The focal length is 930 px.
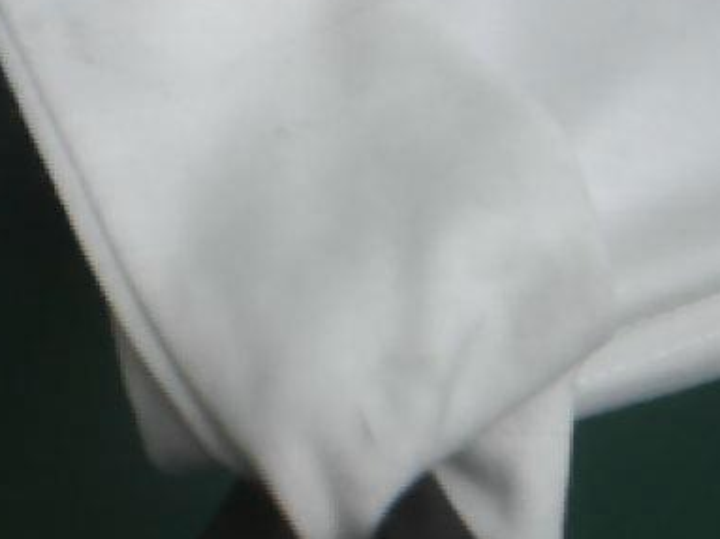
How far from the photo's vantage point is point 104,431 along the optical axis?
0.235 m

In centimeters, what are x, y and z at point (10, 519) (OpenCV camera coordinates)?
(-8.8, 6.3, 23.4)

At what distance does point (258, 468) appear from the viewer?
0.096 metres

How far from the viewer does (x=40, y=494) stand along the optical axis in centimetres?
23.4

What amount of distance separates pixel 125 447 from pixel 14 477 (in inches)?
1.08

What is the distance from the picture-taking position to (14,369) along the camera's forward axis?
0.227m

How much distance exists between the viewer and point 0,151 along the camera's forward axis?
0.217 meters

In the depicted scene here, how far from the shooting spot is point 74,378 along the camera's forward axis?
0.231m

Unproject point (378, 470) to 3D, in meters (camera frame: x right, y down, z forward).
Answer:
(0.002, 0.021, 0.096)

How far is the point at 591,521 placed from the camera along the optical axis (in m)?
0.279

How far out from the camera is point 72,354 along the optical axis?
22.9cm

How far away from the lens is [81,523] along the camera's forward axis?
0.238 m

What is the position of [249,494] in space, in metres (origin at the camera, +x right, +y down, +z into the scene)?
(-0.012, 0.024, 0.098)
